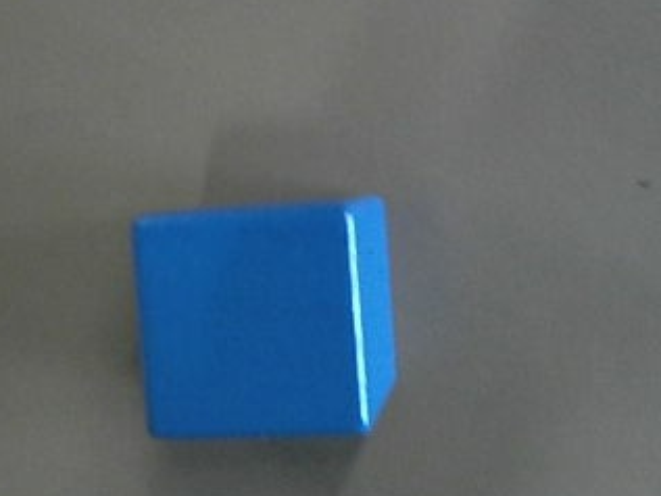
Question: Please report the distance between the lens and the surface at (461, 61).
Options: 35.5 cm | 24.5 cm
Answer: 24.5 cm

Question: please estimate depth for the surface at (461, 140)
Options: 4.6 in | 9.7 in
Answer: 9.7 in

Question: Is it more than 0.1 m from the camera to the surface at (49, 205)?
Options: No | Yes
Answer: Yes

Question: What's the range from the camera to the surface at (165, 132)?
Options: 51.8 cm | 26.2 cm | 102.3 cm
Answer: 26.2 cm

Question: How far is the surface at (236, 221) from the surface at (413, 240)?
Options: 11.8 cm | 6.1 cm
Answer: 6.1 cm

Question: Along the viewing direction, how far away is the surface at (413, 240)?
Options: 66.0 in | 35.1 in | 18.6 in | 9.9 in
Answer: 9.9 in

